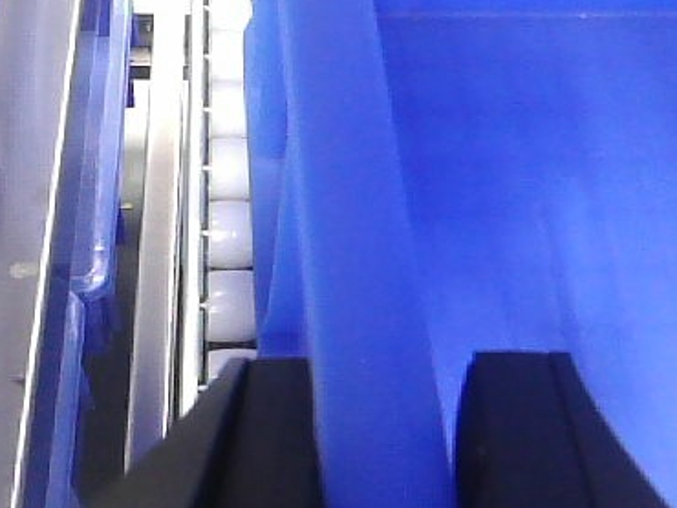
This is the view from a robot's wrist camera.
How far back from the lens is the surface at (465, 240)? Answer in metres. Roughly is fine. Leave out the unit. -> 0.31
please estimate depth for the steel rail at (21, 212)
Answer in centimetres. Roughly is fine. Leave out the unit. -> 37
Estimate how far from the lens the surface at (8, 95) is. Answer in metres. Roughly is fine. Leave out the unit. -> 0.40
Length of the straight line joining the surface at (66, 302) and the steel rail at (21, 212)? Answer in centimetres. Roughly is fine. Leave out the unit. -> 4
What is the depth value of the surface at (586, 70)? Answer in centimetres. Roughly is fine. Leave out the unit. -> 34
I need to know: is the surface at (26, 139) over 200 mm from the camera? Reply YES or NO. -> YES
